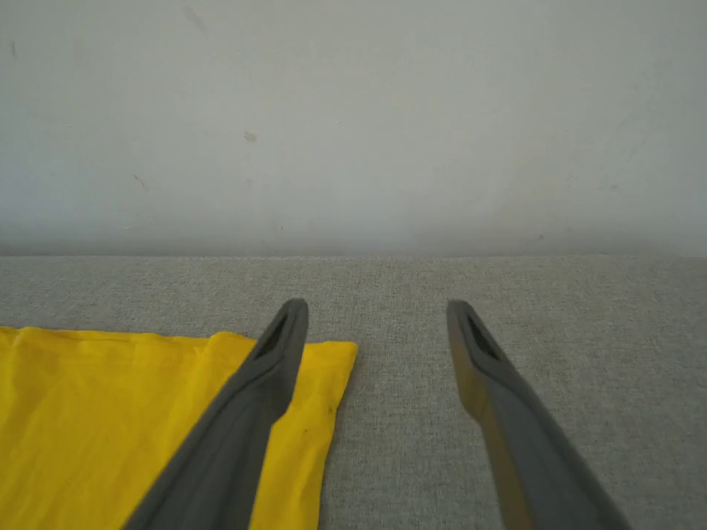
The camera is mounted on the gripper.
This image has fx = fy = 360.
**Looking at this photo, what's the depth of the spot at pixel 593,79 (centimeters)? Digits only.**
23.9

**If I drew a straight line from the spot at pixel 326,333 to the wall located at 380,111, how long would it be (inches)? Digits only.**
6.4

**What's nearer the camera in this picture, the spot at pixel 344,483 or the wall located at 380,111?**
spot at pixel 344,483

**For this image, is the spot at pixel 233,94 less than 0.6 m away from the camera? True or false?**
true

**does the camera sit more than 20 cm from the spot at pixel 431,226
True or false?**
true

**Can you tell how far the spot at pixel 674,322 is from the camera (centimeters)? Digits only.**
24.0

